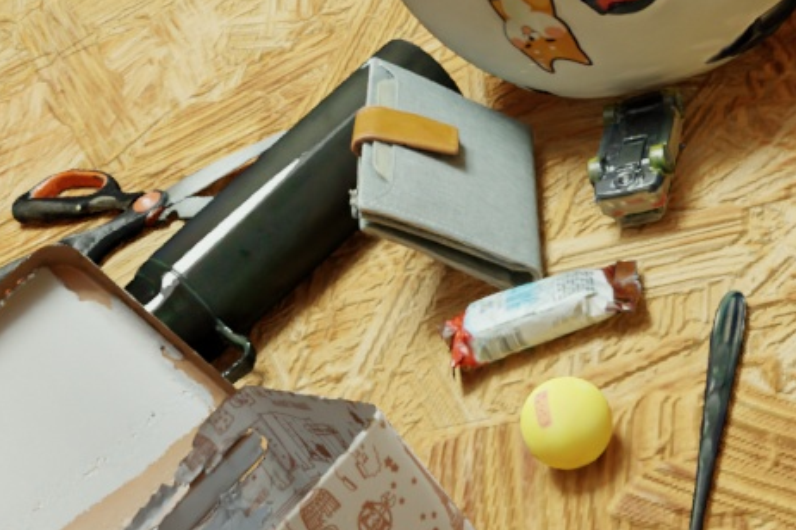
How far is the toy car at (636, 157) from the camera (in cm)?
81.3
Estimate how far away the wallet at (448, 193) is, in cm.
81.6
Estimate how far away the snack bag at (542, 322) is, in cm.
76.0
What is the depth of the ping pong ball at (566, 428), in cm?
68.7
